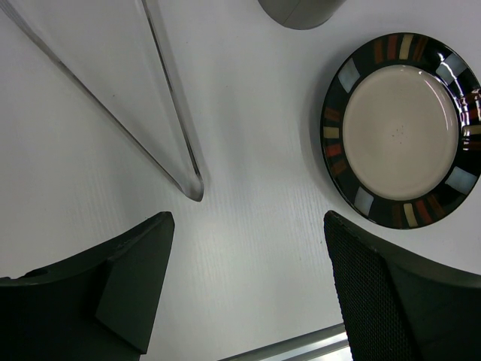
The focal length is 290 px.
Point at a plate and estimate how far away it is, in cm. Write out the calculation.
Pixel: (401, 123)
Edge pixels: (400, 33), (400, 228)
Size in the image = 228 - 33 = 195 px
Physical size ≈ 22.0 cm
Distance from the camera = focal length · physical size / size in the image = 290 · 22.0 / 195 = 32.7 cm
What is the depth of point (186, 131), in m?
0.306
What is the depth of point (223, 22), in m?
0.309
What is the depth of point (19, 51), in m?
0.272
